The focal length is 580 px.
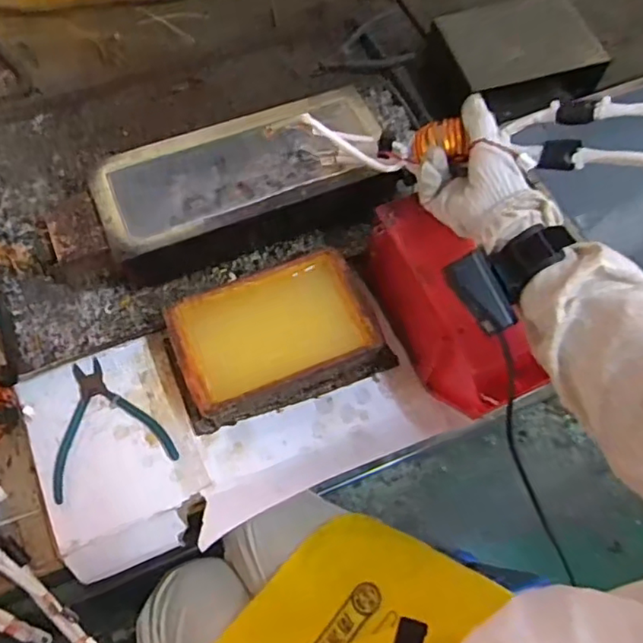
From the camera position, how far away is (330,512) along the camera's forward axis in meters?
0.692

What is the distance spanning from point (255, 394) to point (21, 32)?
2.314 ft

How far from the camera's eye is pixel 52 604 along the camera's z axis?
551 millimetres

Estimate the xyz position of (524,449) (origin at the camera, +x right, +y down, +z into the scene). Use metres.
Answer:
(0.507, 0.320, 1.447)

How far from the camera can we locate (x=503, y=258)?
1.561ft

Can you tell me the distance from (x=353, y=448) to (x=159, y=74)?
0.607m

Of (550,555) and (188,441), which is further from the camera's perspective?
(550,555)

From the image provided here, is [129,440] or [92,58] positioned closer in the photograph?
[129,440]

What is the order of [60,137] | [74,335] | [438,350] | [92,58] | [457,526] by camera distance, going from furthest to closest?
1. [457,526]
2. [92,58]
3. [60,137]
4. [74,335]
5. [438,350]

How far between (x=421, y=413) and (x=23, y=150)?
2.032 feet

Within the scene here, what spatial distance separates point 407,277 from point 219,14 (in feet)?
1.998

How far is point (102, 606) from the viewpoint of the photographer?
1.082 meters

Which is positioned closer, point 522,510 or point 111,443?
point 111,443

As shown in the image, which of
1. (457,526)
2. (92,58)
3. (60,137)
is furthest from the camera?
(457,526)

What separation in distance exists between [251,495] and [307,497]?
13.8 cm

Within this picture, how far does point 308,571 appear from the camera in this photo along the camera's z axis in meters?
0.601

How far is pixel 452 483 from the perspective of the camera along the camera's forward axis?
144.1cm

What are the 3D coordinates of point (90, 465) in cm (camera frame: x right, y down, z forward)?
(-24.0, 14.9, 60.0)

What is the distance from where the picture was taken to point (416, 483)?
1413 mm

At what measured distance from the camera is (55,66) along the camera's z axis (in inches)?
33.63

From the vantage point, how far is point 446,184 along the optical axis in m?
0.558

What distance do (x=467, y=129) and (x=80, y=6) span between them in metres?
0.704

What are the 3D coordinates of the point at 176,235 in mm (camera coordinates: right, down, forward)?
(-155, -92, 620)
